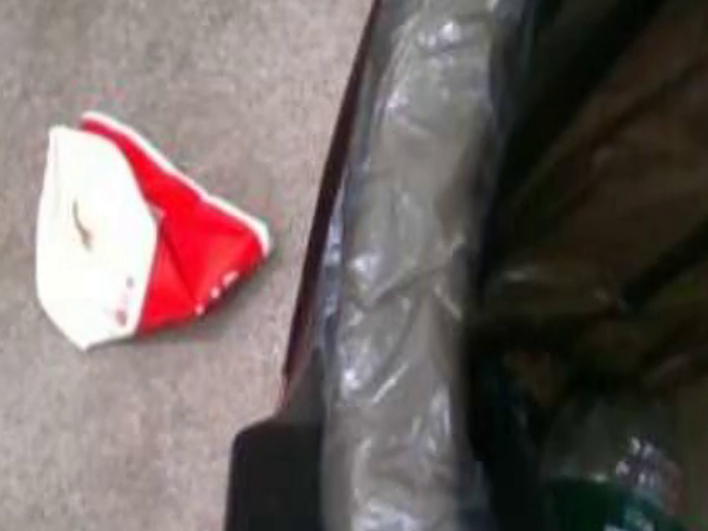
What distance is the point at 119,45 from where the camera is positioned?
2.129ft

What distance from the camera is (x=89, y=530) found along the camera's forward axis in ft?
1.561

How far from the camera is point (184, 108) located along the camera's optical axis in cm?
61.5

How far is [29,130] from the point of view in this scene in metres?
0.616

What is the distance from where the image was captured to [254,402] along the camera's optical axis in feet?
1.664

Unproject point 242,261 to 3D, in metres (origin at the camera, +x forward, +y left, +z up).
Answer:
(0.524, 0.070, 0.001)

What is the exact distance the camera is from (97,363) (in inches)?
20.71

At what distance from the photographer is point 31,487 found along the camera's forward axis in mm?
489

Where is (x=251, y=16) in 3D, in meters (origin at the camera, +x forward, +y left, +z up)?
(0.655, 0.080, 0.142)

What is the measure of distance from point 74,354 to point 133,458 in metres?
0.074

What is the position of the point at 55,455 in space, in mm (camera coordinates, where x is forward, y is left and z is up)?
(499, 185, -88)

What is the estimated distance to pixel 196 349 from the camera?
52.6 cm

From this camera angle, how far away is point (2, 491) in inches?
19.26
